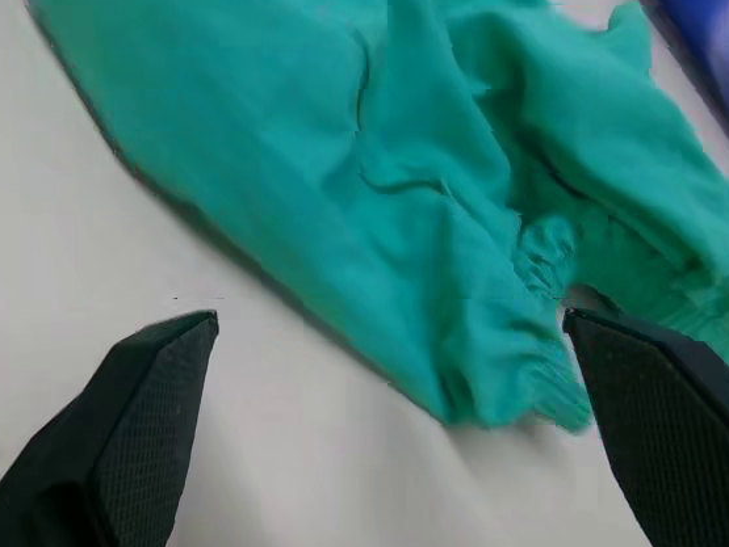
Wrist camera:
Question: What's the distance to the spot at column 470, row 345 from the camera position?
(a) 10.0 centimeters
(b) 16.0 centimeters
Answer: b

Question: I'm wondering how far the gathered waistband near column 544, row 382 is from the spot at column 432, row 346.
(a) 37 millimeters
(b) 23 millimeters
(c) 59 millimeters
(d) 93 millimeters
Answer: a

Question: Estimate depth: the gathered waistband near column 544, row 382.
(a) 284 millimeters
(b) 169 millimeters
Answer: b

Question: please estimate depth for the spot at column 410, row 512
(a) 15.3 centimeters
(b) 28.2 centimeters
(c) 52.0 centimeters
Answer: a

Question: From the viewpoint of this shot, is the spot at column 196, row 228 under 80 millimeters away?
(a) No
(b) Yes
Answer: a

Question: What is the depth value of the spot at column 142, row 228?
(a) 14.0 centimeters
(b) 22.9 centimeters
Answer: a

